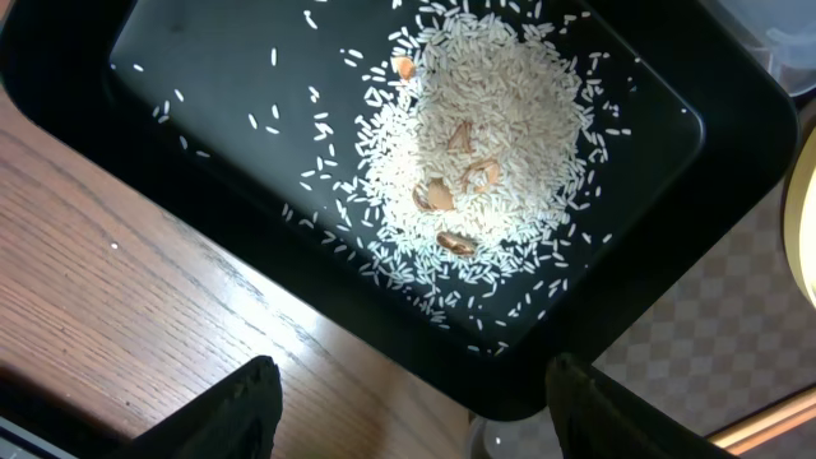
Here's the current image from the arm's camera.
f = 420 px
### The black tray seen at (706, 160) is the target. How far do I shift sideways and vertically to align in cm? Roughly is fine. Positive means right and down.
(14, -2)

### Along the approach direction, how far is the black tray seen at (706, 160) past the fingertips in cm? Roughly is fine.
12

